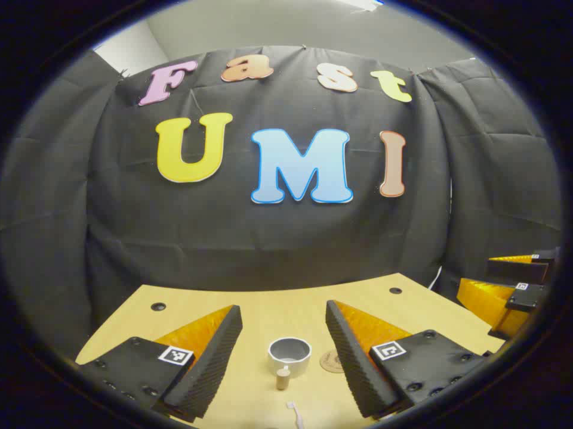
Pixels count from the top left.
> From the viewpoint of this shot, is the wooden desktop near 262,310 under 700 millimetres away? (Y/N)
Y.
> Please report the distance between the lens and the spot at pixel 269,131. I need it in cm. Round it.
69 centimetres.
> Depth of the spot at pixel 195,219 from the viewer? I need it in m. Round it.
0.69 metres.
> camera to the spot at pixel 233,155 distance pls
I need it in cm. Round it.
69 centimetres.
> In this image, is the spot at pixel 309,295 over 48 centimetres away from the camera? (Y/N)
Y.
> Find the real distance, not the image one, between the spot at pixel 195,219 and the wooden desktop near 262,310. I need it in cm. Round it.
46 centimetres.
